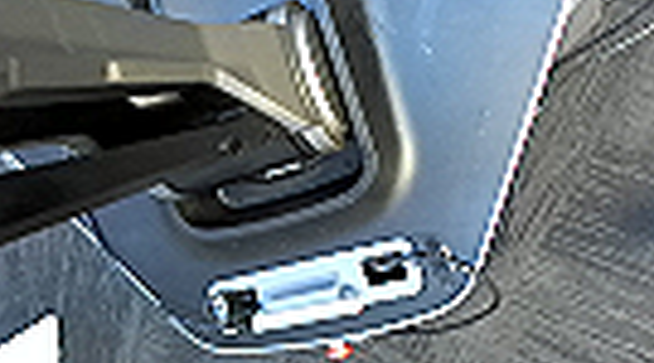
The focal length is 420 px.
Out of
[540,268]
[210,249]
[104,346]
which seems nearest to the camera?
[210,249]

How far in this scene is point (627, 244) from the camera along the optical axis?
1.852ft

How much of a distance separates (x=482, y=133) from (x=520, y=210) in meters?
0.297

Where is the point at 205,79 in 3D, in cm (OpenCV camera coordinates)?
(-6.3, -5.3, 22.7)

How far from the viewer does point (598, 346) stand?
23.72 inches

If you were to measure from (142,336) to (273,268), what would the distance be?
652mm

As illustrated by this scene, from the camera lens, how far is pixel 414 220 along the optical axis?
376mm

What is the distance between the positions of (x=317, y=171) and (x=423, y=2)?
0.183 meters

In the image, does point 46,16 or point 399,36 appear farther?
point 399,36

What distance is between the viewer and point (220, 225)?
0.420 metres

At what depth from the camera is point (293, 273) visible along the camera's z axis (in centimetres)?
40.2

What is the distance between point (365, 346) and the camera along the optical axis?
28.97 inches

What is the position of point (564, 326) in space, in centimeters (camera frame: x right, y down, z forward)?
(36.0, 22.0, 61.2)

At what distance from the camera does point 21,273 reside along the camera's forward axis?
958mm

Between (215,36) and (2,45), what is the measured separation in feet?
0.398

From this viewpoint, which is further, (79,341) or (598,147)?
(79,341)

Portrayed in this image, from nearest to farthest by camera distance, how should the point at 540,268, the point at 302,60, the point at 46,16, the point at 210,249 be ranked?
the point at 46,16 → the point at 302,60 → the point at 210,249 → the point at 540,268

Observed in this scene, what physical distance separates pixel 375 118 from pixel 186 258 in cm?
24.4

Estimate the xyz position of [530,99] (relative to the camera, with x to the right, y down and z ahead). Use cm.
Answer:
(16.4, -6.6, 33.6)

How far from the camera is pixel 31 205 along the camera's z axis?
13.2 centimetres

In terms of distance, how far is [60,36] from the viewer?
14.8cm

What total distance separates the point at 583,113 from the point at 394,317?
15.35 inches

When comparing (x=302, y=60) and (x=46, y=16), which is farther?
(x=302, y=60)
